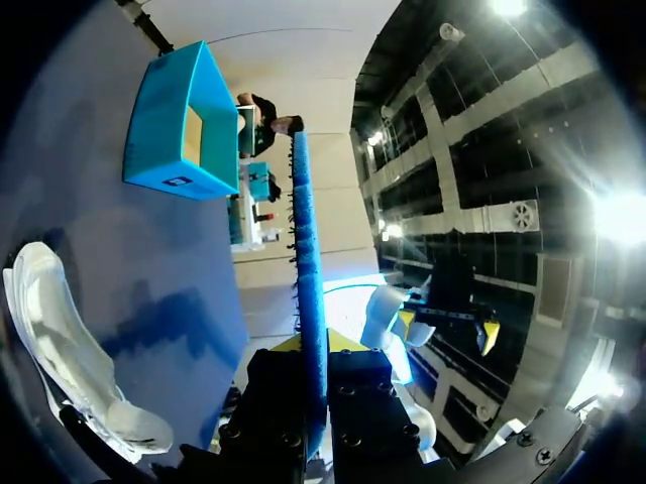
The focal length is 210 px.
### Need depth of the point at x=333, y=214 from the camera. (Unit: m) Roughly is fine. Just the number.
2.4

### Which is closer to the camera if you compare the point at x=425, y=124 and the point at x=375, y=220?
point at x=425, y=124

### Estimate how far from the lens the point at x=285, y=278 is. (Unit: m) Roughly is fine. Just the number.
2.2

### Estimate how far from the lens the point at x=368, y=100 is. (Unit: m) Roughly is fine. Just the number.
4.8

